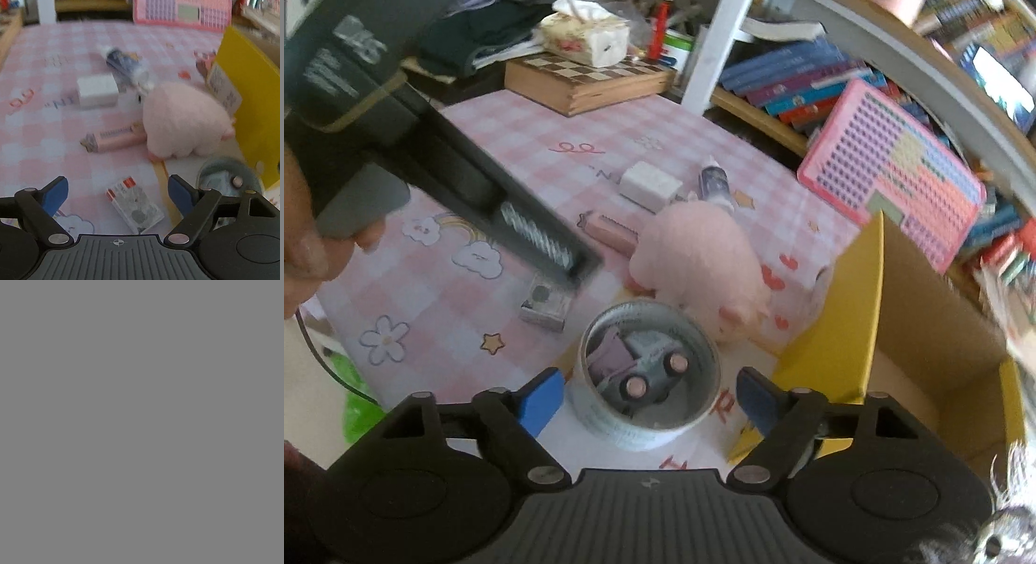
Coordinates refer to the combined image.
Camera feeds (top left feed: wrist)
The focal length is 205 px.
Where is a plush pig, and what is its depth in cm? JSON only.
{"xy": [185, 124], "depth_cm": 19.4}
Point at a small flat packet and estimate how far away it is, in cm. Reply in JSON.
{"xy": [135, 205], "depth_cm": 18.5}
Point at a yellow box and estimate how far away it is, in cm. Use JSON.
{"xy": [270, 116], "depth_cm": 19.7}
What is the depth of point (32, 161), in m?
0.220
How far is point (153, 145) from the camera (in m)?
0.216
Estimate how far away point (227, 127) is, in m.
0.206
